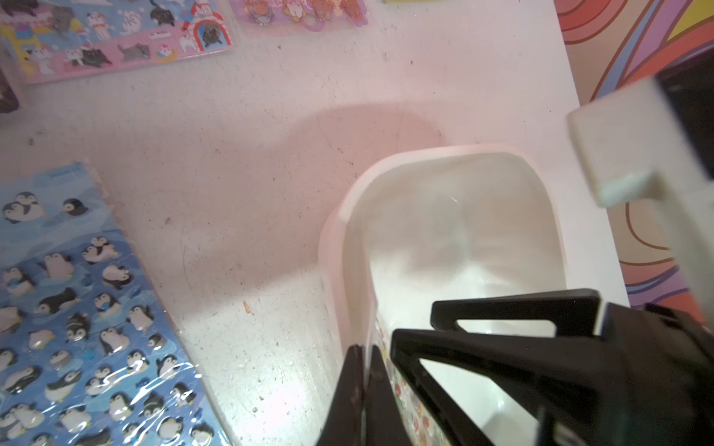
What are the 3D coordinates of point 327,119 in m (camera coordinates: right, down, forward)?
(-0.020, -0.067, 0.176)

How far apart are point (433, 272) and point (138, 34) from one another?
0.758 ft

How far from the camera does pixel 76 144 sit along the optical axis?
0.406 ft

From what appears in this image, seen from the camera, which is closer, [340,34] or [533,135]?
[340,34]

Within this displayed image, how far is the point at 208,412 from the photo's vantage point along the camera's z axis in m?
0.14

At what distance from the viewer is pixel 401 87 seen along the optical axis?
0.20m

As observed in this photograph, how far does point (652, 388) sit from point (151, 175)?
0.674ft

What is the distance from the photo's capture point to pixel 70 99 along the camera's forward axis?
12.4cm

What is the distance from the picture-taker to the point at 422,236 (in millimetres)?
203

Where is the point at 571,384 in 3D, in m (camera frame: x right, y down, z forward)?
(0.063, 0.044, 0.076)

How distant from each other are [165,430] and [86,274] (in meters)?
0.08

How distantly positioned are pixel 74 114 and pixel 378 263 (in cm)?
18.1

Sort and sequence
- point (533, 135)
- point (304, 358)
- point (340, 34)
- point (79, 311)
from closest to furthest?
point (79, 311) → point (304, 358) → point (340, 34) → point (533, 135)

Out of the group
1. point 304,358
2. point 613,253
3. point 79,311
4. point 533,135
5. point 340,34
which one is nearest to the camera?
point 79,311

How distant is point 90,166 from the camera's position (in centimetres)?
12.5

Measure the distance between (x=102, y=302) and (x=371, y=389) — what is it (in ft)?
0.45

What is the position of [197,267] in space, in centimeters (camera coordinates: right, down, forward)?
(-8.7, 2.3, 14.2)

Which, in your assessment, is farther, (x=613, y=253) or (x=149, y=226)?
(x=613, y=253)

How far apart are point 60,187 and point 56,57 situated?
5.9 centimetres

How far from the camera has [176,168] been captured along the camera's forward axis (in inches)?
5.50

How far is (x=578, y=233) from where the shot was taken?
0.960ft

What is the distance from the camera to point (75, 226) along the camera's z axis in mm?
122
